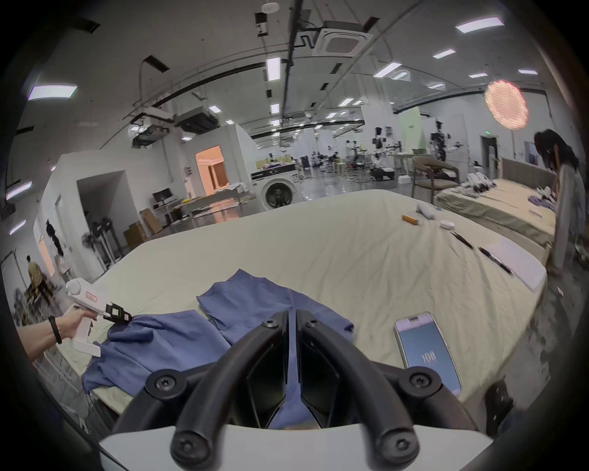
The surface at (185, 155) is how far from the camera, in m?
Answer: 5.730 metres.
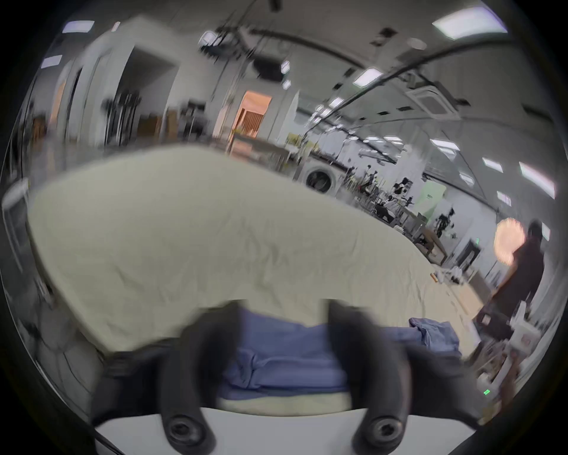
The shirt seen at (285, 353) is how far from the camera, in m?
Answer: 0.202 metres.
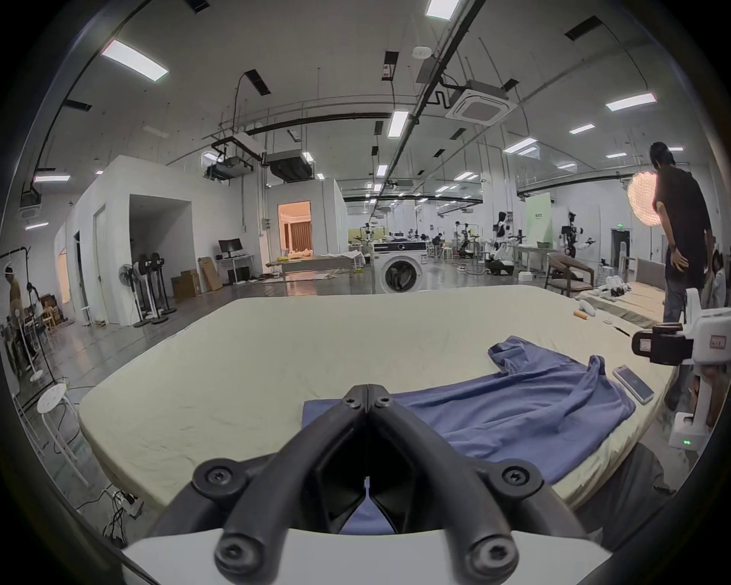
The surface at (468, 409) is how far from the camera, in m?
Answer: 0.339 metres.
